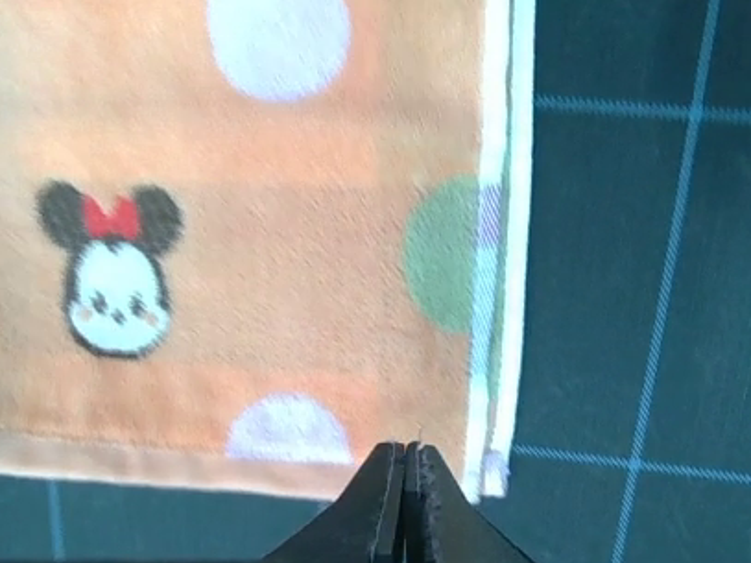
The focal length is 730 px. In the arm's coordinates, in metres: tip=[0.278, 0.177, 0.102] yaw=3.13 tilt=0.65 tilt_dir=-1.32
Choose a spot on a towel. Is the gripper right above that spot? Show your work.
Towel: pixel (178, 196)
Going straight down, the gripper lands at: (457, 369)
Offset right in the image ≈ -0.090 m
Offset up in the image ≈ 0.053 m
Image right, in the arm's axes = (cos(yaw), sin(yaw)) = (cos(3.13), sin(3.13)) = (-1.000, 0.012)
Image up, in the arm's axes = (-sin(yaw), cos(yaw)) = (-0.012, -1.000)
Move = offset right * image right + offset up * image up = -0.090 * (-1.000, 0.012) + 0.053 * (-0.012, -1.000) = (0.089, -0.054) m
Target = tip + move = (0.278, 0.177) + (0.089, -0.054) = (0.367, 0.123) m
Distance to move = sqrt(0.089^2 + (-0.054)^2) = 0.104 m
Lined up (within 0.02 m)? 0.104 >= 0.02, so no
